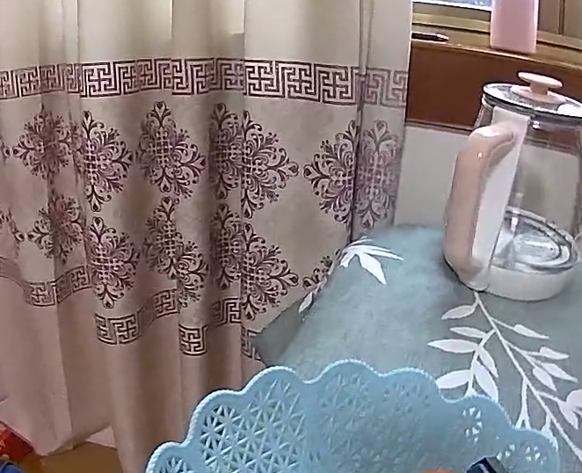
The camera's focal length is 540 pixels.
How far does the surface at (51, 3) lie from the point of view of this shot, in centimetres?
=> 80.2 centimetres
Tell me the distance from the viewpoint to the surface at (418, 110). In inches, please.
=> 28.2 inches
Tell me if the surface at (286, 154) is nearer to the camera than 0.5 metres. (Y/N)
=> N
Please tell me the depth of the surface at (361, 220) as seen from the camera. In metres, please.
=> 0.753 metres
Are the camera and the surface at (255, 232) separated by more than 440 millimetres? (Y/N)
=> Y
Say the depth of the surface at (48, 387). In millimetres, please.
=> 1037 millimetres
